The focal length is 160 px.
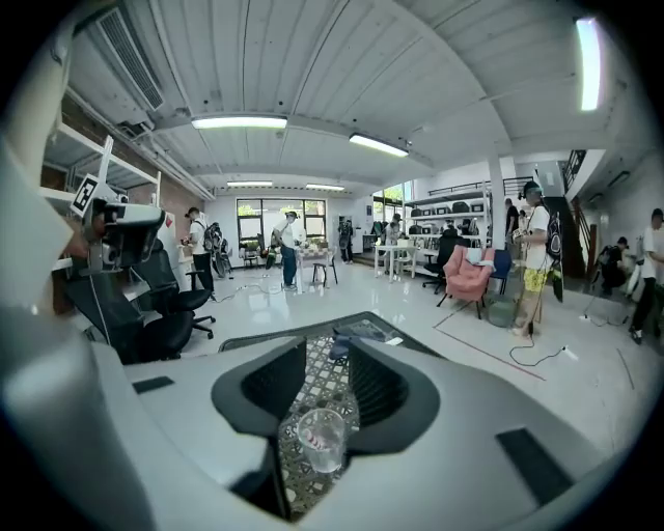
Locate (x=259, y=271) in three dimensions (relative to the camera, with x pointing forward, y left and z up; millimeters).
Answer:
(4783, 2283, -260)

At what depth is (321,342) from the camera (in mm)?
519

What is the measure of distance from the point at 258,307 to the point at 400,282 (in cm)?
290.0

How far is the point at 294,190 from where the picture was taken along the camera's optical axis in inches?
209.22

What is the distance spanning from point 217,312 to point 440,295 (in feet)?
12.313

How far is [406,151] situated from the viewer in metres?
2.333

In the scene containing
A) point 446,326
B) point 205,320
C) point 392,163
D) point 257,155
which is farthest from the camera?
point 392,163

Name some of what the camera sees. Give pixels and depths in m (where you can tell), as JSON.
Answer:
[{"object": "cup", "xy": [323, 440]}, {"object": "pink armchair", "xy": [467, 275], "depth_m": 1.883}]

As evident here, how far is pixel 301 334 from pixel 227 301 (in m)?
2.692

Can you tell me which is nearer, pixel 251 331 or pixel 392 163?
pixel 251 331

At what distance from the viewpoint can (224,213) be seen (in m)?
4.727

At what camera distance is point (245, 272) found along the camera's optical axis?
4675 mm

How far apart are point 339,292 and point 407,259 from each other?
188.6cm

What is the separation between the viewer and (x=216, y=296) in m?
2.751

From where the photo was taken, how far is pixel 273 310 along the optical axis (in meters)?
2.247

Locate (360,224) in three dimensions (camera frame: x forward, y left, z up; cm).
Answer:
(590.6, -114.9, 149.8)

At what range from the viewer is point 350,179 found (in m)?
4.363

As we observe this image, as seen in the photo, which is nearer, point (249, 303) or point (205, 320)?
point (205, 320)
